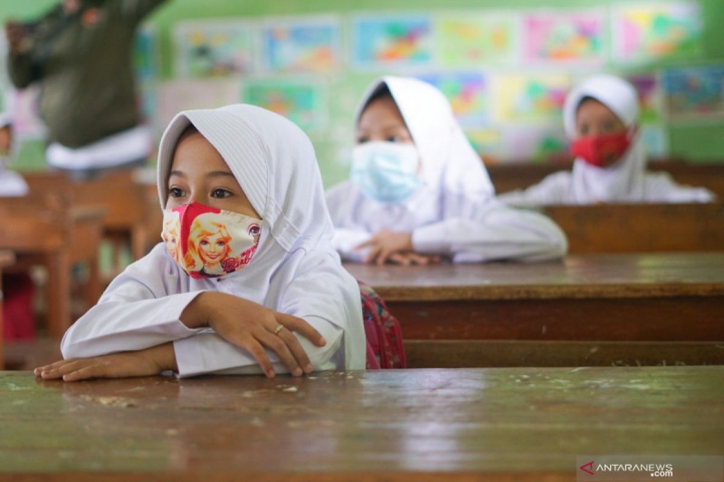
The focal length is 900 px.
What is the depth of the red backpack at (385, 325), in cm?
176.3
